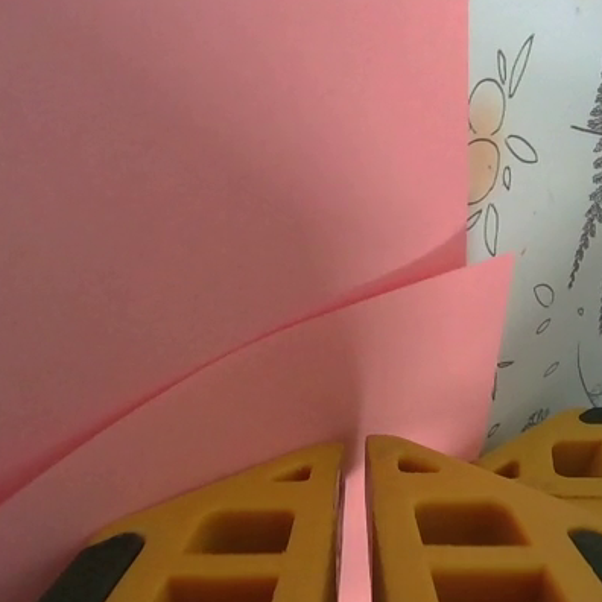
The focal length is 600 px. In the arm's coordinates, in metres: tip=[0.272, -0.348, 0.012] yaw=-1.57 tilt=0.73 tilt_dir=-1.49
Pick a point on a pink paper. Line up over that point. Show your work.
Pink paper: pixel (400, 362)
Where the gripper would land: (344, 460)
Gap right in the image: about 0.007 m
Gap up in the image: about 0.018 m
Image right, in the arm's axes = (cos(yaw), sin(yaw)) = (cos(-1.57), sin(-1.57)) = (0.001, -1.000)
Image up, in the arm's axes = (-sin(yaw), cos(yaw)) = (1.000, 0.001)
Move = gap right * image right + gap up * image up = 0.007 * (0.001, -1.000) + 0.018 * (1.000, 0.001) = (0.018, -0.007) m
Goal = tip + move = (0.272, -0.348) + (0.018, -0.007) = (0.290, -0.355) m
Distance to move = sqrt(0.018^2 + (-0.007)^2) = 0.019 m
Already lined up (within 0.02 m)? 0.019 < 0.02, so yes
